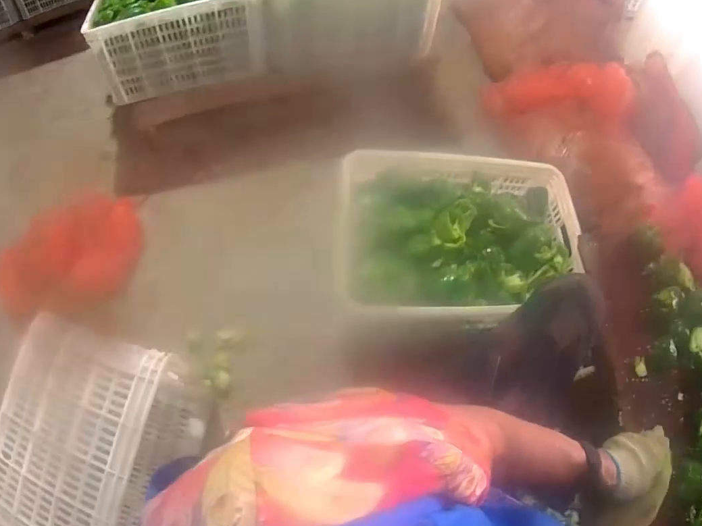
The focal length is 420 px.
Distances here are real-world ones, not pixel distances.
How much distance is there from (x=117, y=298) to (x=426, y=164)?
816mm

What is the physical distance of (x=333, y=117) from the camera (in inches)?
42.36

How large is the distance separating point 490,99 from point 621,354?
2.582 ft

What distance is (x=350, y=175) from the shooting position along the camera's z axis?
788mm

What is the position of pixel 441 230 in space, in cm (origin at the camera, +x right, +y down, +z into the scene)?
(17.0, -5.9, 76.9)

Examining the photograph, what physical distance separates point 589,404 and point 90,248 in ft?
3.889

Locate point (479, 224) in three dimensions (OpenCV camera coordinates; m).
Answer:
(0.252, -0.073, 0.785)

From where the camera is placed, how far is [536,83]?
104.0 centimetres

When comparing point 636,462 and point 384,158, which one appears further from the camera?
point 384,158

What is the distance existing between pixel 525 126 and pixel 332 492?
3.459 ft

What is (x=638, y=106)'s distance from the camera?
2.953 ft

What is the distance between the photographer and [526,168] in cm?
88.0

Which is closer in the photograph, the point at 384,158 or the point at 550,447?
the point at 550,447

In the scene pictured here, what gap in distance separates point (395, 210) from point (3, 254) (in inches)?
43.13

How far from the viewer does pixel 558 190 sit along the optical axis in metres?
0.853

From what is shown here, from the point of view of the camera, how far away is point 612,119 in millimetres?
890

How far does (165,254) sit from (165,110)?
422mm

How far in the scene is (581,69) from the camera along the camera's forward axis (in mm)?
1017

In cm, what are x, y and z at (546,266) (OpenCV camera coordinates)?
(41.0, 1.4, 80.3)

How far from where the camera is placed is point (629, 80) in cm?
95.1
